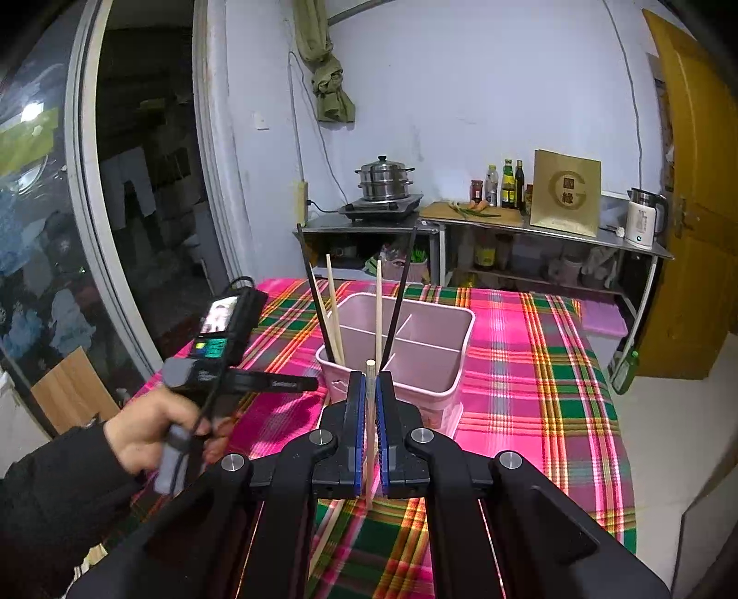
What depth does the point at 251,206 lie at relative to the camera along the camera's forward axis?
113.7cm

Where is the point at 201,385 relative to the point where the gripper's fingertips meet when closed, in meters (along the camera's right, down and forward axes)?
(-0.131, 0.024, 0.061)

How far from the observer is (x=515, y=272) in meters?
1.352

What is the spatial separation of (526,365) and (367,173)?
46.36 inches

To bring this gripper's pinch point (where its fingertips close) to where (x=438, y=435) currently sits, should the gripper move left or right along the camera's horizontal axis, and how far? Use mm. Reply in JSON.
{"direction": "right", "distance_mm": 21}

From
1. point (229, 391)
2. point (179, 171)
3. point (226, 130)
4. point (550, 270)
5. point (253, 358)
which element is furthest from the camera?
point (179, 171)

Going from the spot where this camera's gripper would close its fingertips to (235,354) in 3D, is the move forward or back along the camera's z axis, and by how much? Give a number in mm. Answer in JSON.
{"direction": "forward", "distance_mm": 97}

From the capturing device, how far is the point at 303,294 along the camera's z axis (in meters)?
0.670

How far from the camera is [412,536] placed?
0.202 metres

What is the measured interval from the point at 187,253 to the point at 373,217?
246.0cm

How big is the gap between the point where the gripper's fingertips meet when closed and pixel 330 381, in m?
0.178

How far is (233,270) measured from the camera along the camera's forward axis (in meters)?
1.299

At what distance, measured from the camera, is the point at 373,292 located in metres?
0.634

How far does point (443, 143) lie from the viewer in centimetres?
130.5

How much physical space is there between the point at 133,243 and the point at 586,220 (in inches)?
137.33

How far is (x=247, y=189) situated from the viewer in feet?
3.598

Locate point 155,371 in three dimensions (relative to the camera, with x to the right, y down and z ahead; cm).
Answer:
(-86.8, 25.4, 90.8)

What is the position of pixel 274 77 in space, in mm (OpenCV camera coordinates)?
(-458, -1149, 998)

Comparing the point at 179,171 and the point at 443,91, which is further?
the point at 179,171

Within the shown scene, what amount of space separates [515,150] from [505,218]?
1.591 feet

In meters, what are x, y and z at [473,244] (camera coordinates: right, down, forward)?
(0.557, -0.337, 1.386)

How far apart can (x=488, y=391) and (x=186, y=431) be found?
356 millimetres

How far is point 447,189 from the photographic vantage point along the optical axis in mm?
1427

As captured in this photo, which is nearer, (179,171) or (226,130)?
(226,130)

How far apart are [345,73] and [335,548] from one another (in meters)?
1.976

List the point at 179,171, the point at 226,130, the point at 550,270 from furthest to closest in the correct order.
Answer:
the point at 179,171, the point at 550,270, the point at 226,130

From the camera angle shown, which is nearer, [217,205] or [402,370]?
[402,370]
